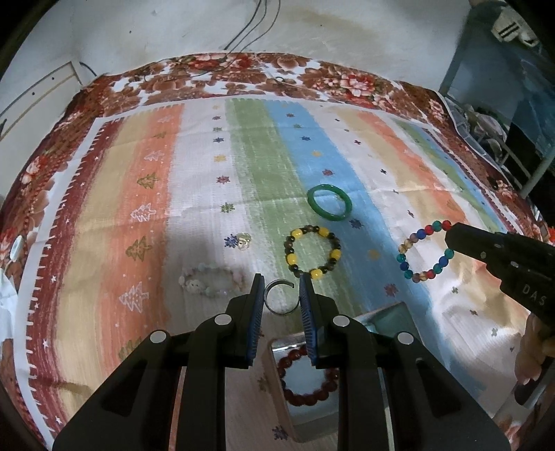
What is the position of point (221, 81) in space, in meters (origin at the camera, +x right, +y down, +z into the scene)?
(-0.213, -0.520, 0.601)

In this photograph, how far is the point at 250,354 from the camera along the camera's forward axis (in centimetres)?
6.8

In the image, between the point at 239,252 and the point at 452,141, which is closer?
the point at 239,252

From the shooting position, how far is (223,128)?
0.426 metres

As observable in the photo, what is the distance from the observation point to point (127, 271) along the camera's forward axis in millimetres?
214

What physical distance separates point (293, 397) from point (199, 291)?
0.508 ft

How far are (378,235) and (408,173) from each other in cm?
26.1

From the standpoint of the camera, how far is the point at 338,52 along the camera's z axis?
764mm

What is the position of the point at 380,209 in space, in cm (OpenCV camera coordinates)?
(17.9, -3.6, 35.4)

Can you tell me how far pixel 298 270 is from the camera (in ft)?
0.853

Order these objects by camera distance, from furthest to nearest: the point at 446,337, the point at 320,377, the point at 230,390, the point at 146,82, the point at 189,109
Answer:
the point at 146,82
the point at 189,109
the point at 446,337
the point at 320,377
the point at 230,390

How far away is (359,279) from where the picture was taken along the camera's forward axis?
0.267 metres

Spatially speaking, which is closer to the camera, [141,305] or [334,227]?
[141,305]

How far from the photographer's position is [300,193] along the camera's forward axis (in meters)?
0.344

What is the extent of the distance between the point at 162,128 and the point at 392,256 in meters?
0.541

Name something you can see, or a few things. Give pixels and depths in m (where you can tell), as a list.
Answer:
- pale bead bracelet [208,281]
- yellow-and-dark bead bracelet [312,252]
- box [392,319]: 0.183 m
- dark red bead bracelet [305,392]
- small ring [244,239]
- green bangle [329,202]

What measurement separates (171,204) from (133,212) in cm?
6.7

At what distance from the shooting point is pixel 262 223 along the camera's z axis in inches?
11.65
